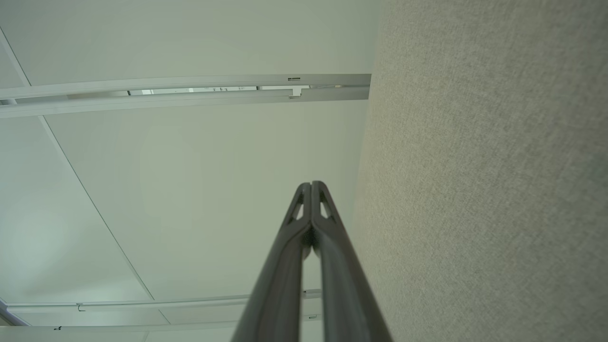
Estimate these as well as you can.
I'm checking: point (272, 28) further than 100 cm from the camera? No.
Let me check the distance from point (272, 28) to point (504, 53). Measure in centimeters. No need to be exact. About 49 cm.
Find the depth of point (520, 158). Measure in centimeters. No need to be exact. Maybe 11 cm.
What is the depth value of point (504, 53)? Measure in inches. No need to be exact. I'd estimate 5 in.
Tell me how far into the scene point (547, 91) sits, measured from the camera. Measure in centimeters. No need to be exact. About 10 cm.
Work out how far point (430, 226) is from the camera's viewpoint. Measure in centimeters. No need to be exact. About 19 cm from the camera.
